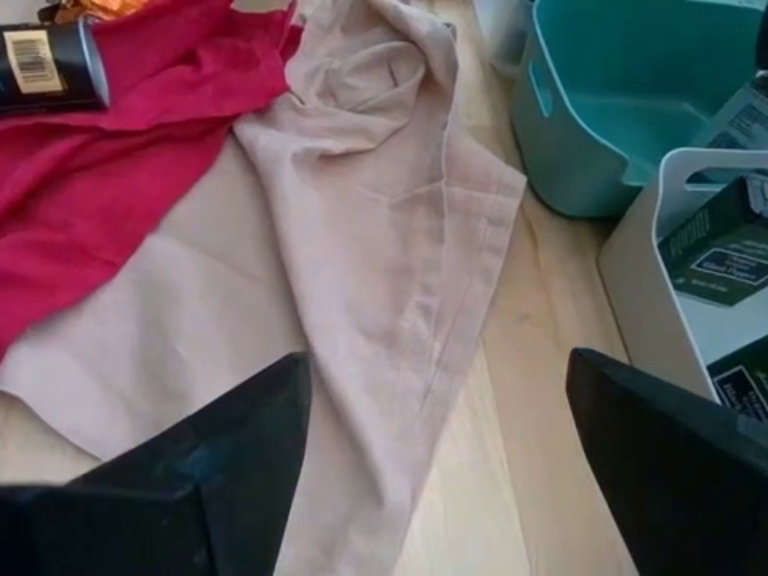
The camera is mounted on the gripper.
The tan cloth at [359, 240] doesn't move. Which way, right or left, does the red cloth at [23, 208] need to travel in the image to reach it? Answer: right
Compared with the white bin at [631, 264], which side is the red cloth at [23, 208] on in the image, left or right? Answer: left
